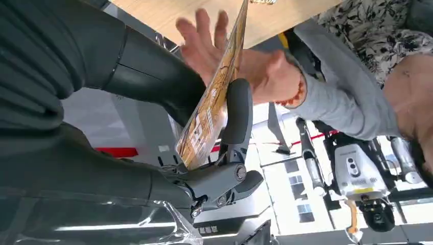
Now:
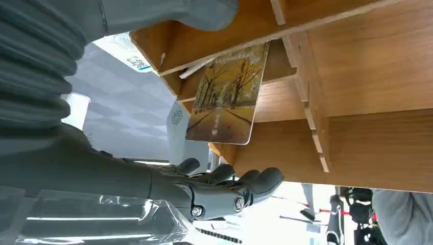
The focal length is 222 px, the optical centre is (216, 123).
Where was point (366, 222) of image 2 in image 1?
[331, 129]
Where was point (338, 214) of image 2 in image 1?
[307, 132]
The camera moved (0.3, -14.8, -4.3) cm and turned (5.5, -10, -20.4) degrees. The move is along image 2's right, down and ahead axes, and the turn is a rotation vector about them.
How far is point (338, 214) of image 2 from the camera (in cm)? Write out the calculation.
Match in image 1: (307, 132)
Lens distortion: small
Corrected for the turn = (307, 132) rotated by (-5.5, 10, 20.4) degrees = (343, 197)
Disparity in y = 197 - 214 = -17 px
Pixels from centre = 197 - 123 = 74 px
Depth = (focal length · move down - pixels from centre · move ahead) / disparity = (222 · (-14.8) - 74 · (-4.3)) / (-17) = (-3285.6 - (-318.2)) / (-17) = -2967.4 / (-17) = 174.6 cm
